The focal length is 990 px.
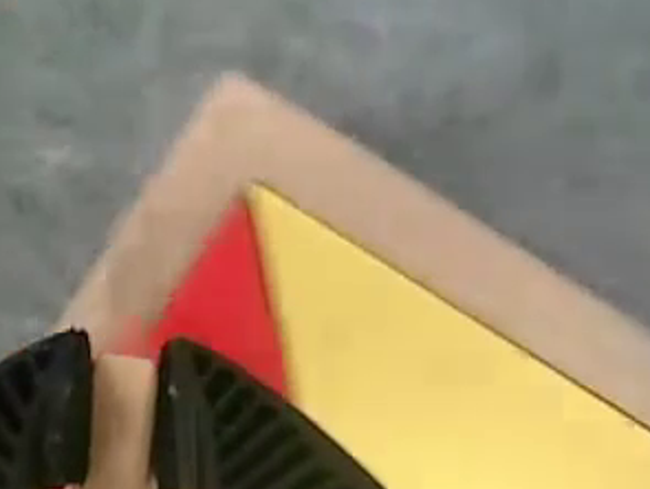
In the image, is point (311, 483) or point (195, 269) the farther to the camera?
point (195, 269)

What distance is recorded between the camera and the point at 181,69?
5.09 inches

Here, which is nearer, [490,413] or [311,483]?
[311,483]

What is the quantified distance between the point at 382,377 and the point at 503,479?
23 millimetres

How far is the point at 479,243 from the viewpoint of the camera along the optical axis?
0.438ft

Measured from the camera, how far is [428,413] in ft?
0.455

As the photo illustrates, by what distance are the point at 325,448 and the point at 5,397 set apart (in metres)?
0.035

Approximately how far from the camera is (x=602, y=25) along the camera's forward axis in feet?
0.445

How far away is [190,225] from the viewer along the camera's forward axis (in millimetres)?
128

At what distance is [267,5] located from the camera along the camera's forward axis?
12.9 cm

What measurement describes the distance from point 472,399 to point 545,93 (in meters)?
0.042

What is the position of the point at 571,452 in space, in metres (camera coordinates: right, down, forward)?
(0.033, 0.028, 0.143)

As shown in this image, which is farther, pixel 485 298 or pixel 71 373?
pixel 485 298

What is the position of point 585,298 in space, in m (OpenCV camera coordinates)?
(0.034, 0.007, 0.138)

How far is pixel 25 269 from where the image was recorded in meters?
0.134

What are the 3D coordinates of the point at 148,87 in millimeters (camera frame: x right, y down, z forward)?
(-23, -21, 129)

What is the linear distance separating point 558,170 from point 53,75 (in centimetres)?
7.0

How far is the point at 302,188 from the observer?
128 mm

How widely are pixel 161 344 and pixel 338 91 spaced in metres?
0.041

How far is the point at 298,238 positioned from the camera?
12.9cm

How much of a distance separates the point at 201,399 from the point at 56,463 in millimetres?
19
